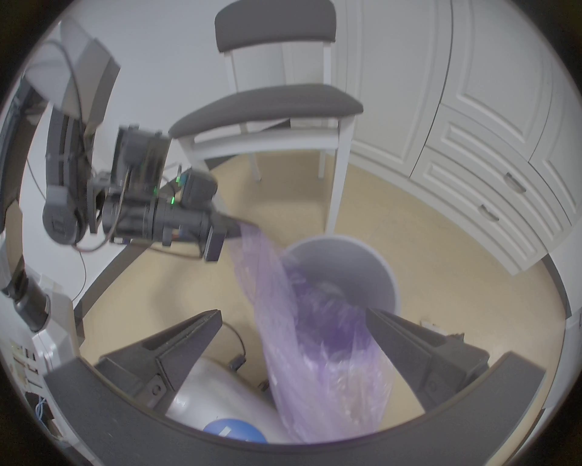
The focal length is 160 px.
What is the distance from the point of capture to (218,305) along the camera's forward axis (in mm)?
462

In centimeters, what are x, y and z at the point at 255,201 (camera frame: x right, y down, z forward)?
(-16.4, -14.6, 71.0)

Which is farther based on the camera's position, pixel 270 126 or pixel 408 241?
pixel 270 126

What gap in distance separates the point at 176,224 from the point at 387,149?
83.1cm

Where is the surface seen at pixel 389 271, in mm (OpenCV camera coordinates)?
(169, 64, 241)

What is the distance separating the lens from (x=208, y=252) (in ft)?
0.537

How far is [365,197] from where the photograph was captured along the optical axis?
67.3 centimetres

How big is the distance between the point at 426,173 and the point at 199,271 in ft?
3.375

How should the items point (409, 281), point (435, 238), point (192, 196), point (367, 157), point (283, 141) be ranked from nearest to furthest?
point (192, 196)
point (283, 141)
point (409, 281)
point (435, 238)
point (367, 157)

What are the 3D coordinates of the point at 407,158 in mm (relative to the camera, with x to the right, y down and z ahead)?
(521, -336, 562)

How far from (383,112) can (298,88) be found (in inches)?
16.82

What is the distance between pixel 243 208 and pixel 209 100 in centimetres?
68.5

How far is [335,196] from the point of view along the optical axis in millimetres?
388

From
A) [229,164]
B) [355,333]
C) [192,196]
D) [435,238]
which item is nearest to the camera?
[192,196]

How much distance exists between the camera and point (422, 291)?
41.4 centimetres

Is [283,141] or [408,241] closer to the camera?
[283,141]

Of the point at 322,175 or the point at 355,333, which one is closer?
the point at 355,333

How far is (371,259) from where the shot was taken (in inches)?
10.68

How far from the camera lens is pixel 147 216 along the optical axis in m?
0.129

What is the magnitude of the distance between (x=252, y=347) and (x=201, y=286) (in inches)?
10.98

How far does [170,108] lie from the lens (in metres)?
0.545

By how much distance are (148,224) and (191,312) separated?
1.527ft

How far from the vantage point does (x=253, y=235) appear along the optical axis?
0.235 m
